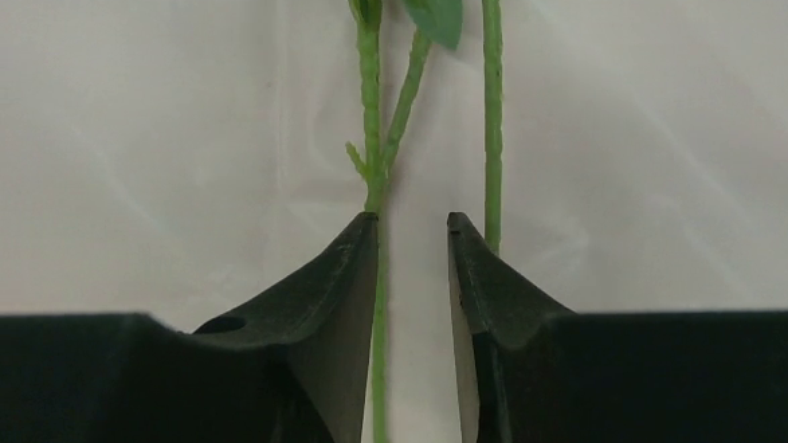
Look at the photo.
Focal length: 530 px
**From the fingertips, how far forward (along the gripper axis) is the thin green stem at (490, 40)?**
approx. 0.065 meters

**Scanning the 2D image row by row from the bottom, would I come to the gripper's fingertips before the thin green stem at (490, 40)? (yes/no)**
yes

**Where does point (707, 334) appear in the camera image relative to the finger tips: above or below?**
below

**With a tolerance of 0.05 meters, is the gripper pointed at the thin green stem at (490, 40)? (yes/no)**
yes

